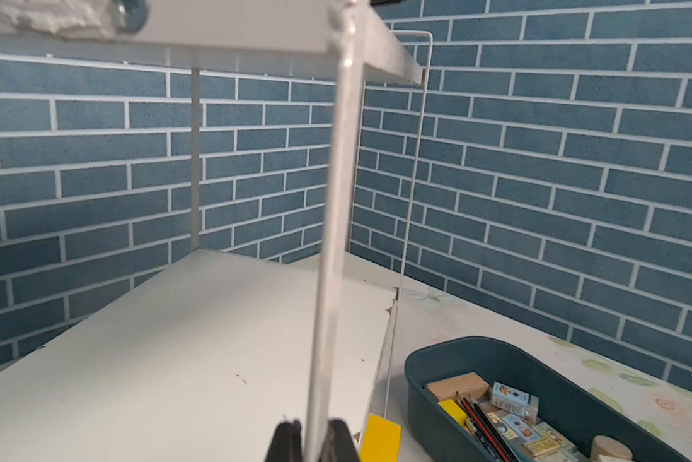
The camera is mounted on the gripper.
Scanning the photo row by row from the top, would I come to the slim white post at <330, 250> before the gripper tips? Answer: yes
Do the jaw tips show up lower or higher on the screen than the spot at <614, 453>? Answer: higher
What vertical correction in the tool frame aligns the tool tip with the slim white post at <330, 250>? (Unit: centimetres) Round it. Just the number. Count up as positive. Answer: +5
